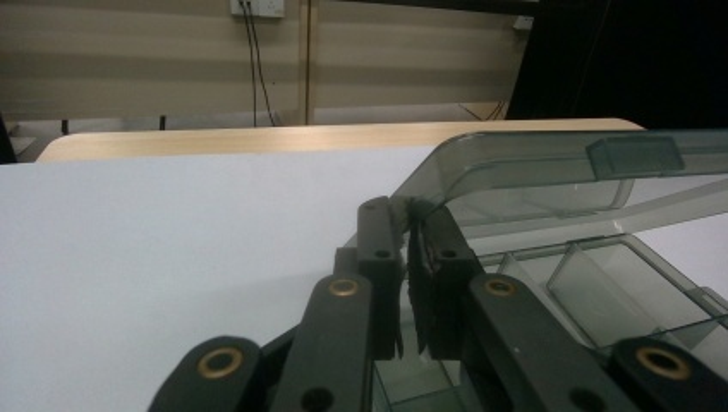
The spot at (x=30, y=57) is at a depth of 109 cm.
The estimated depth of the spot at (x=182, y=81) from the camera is 126 cm.
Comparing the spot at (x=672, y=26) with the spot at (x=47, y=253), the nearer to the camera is the spot at (x=47, y=253).
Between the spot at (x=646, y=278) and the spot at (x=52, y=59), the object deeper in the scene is the spot at (x=52, y=59).
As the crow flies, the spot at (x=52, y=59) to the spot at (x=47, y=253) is 125 cm.
